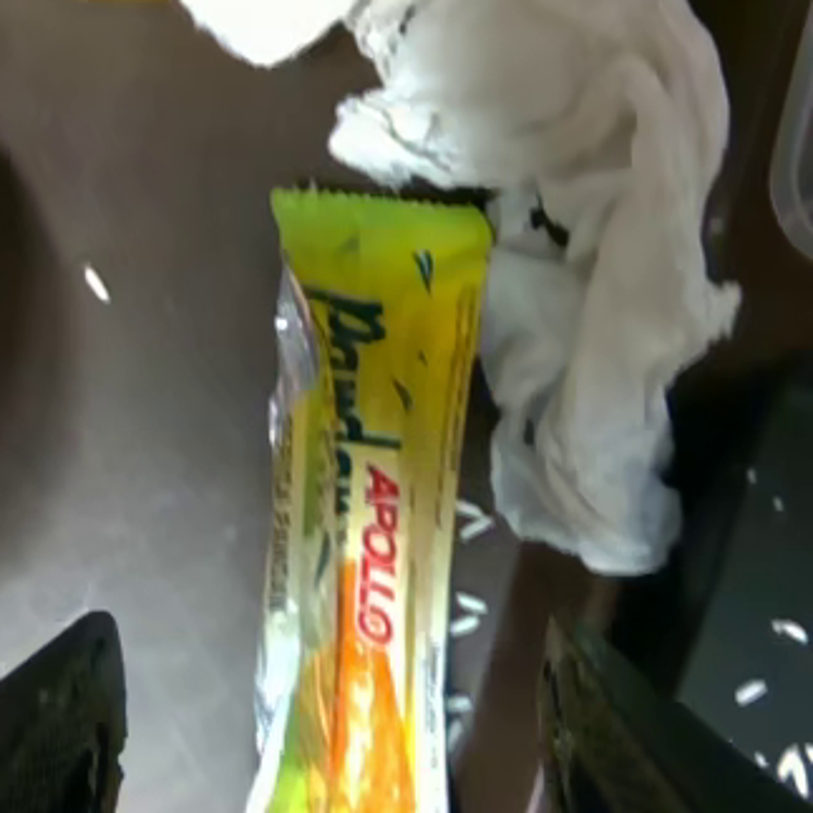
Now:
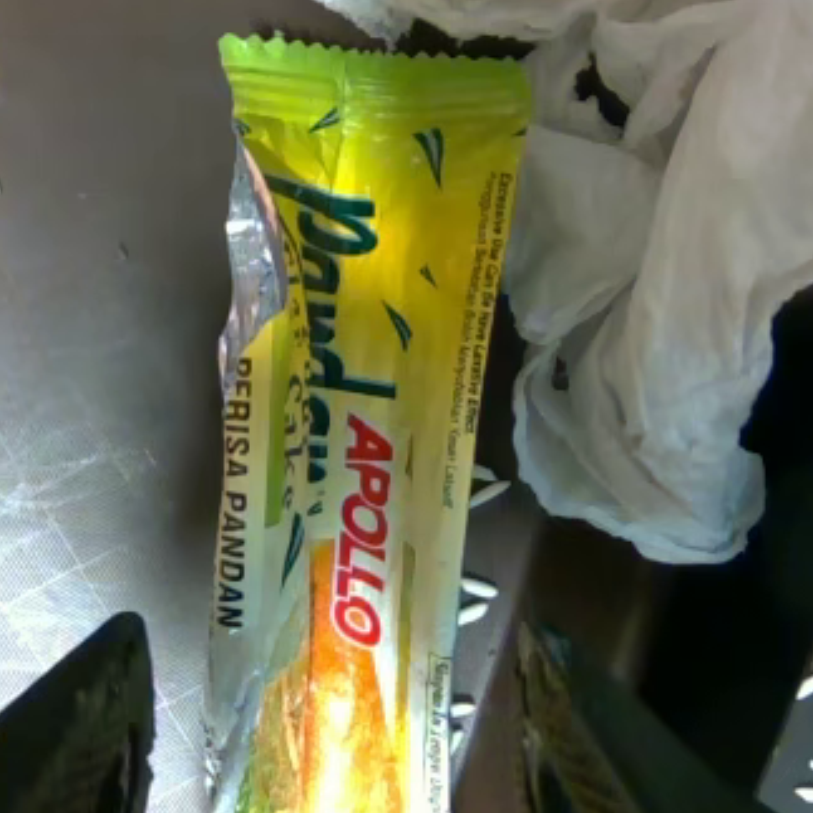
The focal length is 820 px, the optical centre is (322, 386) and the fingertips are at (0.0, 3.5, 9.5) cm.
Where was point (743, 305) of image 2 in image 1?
[641, 383]
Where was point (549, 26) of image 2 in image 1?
[508, 179]
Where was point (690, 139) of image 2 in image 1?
[601, 263]
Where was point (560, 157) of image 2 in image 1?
[516, 272]
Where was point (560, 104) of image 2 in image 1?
[518, 232]
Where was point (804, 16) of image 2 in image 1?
[660, 186]
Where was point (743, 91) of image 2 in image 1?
[627, 233]
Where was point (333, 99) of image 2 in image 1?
[352, 232]
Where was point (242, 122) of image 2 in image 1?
[287, 249]
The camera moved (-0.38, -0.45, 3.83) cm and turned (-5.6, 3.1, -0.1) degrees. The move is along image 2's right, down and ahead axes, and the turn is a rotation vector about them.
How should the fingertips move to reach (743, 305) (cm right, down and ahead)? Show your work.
Match in image 1: (641, 383)
Lens distortion: small
Without the rotation = (641, 383) rotated by (5.6, -3.1, 0.1) degrees = (592, 304)
Parallax in x = 592 - 743 = -151 px
Pixels from centre = 592 - 322 = 270 px
Depth = (focal length * move right - pixels from centre * move ahead) / parallax = (820 * (-0.38) - 270 * 3.83) / (-151) = (-311.6 - 1034.1) / (-151) = -1345.7 / (-151) = 8.9 cm
Right of the camera = (x - centre x) * depth / focal length = (743 - 322) * 8.9 / 820 = 4.6 cm
Down from the camera = (y - centre y) * depth / focal length = (305 - 386) * 8.9 / 820 = -0.9 cm
From the fingertips = (right, down, depth) - fingertips = (4.6, -0.9, 8.9) - (0.0, 3.5, 9.5) = (4.6, -4.4, -0.6) cm
Between the fingers? no
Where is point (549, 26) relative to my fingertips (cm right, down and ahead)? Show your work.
Match in image 1: (508, 179)
Lens distortion: small
Without the rotation = (508, 179) rotated by (5.6, -3.1, 0.1) degrees = (467, 94)
Parallax in x = 467 - 549 = -82 px
Pixels from centre = 467 - 322 = 145 px
Depth = (focal length * move right - pixels from centre * move ahead) / parallax = (820 * (-0.38) - 145 * 3.83) / (-82) = (-311.6 - 555.35) / (-82) = -866.95 / (-82) = 10.6 cm
Right of the camera = (x - centre x) * depth / focal length = (549 - 322) * 10.6 / 820 = 2.9 cm
Down from the camera = (y - centre y) * depth / focal length = (26 - 386) * 10.6 / 820 = -4.7 cm
From the fingertips = (right, down, depth) - fingertips = (2.9, -4.7, 10.6) - (0.0, 3.5, 9.5) = (2.9, -8.2, 1.1) cm
Between the fingers? no
